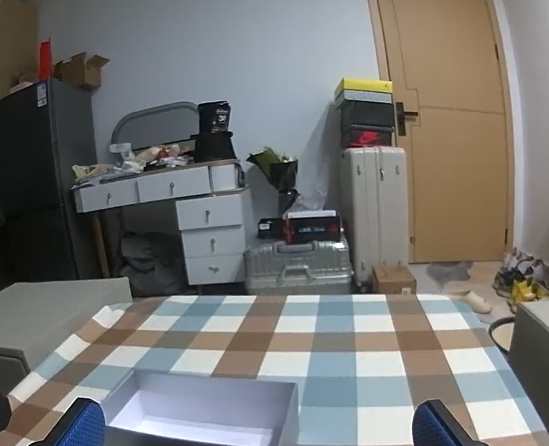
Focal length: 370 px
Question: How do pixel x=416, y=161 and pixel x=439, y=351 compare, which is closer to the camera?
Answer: pixel x=439, y=351

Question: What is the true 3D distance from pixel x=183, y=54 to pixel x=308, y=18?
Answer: 0.80 m

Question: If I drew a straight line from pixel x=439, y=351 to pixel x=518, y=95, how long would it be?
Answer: 2.35 m

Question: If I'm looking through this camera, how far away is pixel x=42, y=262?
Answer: 1.95 m

